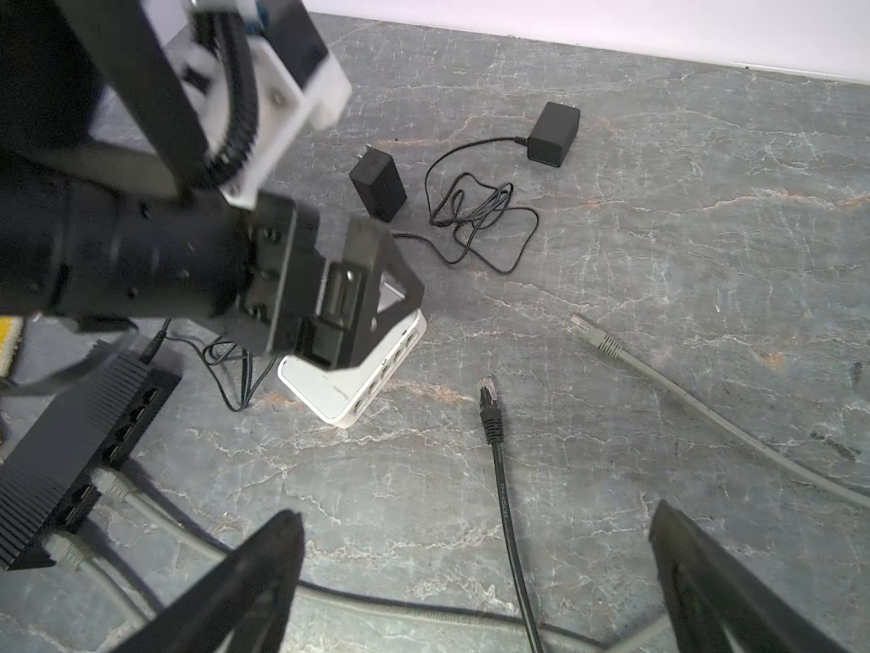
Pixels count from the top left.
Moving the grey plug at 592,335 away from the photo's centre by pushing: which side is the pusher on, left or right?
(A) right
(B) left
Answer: B
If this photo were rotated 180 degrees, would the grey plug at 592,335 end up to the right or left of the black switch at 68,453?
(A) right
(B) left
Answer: B
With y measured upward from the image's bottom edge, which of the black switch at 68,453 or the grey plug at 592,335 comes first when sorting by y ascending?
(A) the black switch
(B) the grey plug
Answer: A
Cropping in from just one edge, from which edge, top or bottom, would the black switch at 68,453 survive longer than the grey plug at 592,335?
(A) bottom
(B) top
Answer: B
